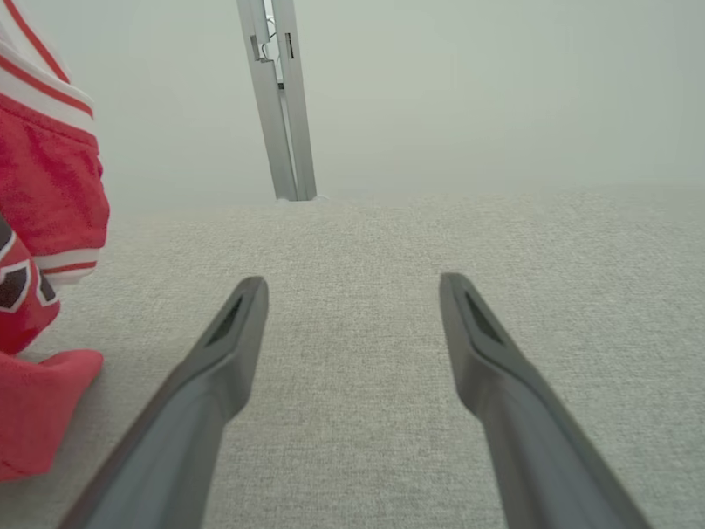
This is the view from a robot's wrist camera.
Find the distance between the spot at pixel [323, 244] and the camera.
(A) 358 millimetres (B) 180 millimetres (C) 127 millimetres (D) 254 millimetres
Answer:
A
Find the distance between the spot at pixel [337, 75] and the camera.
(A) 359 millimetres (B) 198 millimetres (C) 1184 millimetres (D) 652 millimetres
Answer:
D
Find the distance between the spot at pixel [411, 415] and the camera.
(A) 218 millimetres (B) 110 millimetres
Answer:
A
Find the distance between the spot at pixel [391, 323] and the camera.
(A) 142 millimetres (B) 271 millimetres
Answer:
B
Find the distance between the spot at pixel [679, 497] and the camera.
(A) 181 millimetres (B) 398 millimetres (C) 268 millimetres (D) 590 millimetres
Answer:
A
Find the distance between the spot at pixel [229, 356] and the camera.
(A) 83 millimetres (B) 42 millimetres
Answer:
A
